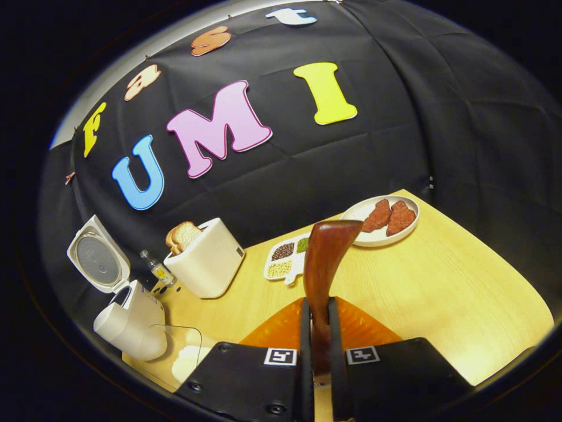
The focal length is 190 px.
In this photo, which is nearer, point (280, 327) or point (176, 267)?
point (280, 327)

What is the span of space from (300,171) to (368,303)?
0.501 m

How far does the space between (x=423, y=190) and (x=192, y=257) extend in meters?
0.845

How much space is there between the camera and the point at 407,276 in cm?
22.5

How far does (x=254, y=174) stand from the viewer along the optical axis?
2.065ft

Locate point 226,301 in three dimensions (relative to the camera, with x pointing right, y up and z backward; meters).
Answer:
(-0.144, -0.246, -0.400)

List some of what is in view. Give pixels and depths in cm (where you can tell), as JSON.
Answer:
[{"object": "divided dish", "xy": [286, 261], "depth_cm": 42.5}, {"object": "plate", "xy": [371, 237], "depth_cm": 34.8}, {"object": "open rice cooker", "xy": [129, 327]}, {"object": "wooden spoon", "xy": [324, 263], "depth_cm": 10.4}, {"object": "small bottle", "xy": [156, 269]}, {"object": "toaster", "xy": [207, 263], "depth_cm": 42.0}]

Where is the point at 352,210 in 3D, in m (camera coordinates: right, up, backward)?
(0.182, 0.003, -0.459)

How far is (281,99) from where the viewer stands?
0.527m

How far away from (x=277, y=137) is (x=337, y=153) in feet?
0.690

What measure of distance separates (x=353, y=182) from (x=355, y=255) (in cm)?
36.8

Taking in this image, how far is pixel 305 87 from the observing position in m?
0.504

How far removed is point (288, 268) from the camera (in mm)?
396

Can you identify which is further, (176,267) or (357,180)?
(357,180)

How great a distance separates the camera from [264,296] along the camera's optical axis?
361 millimetres

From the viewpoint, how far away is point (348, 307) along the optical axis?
11.1cm

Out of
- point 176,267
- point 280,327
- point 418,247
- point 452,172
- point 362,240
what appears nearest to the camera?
point 280,327

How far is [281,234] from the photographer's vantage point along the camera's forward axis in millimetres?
708
